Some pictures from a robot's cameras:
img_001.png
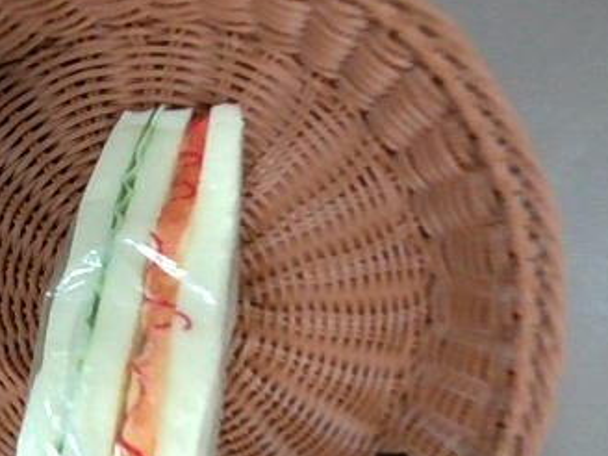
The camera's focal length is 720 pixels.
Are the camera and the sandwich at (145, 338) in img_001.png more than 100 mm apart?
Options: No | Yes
Yes
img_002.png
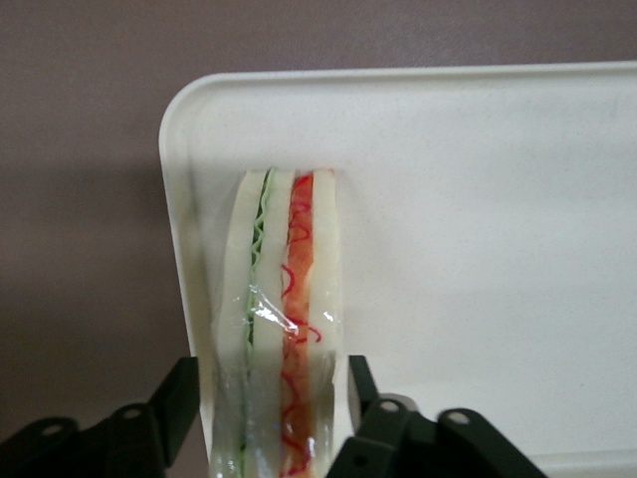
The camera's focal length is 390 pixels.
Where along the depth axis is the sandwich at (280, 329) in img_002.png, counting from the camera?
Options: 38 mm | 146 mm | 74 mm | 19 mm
146 mm
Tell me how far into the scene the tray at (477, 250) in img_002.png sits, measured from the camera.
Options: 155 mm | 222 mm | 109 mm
222 mm
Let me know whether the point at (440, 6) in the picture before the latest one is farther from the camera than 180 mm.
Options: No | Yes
Yes
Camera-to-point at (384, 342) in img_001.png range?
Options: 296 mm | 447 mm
296 mm
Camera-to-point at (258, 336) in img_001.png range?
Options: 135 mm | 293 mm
293 mm
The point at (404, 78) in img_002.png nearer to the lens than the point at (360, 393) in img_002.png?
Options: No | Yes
No
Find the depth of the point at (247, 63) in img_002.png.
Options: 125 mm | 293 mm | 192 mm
192 mm
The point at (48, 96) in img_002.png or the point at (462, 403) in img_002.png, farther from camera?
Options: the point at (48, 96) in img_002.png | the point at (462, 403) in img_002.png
the point at (462, 403) in img_002.png
